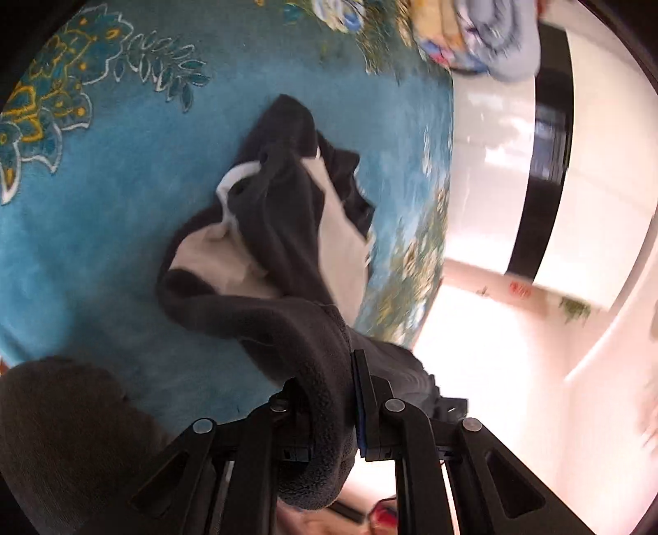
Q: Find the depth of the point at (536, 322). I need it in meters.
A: 2.529m.
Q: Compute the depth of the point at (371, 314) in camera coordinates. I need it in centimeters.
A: 79.7cm.
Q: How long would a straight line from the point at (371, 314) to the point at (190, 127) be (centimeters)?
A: 71.3cm.
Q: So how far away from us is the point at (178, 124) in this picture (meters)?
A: 0.163m.
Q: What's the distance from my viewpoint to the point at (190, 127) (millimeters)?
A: 175mm.
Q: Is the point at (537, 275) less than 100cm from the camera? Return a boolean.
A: False
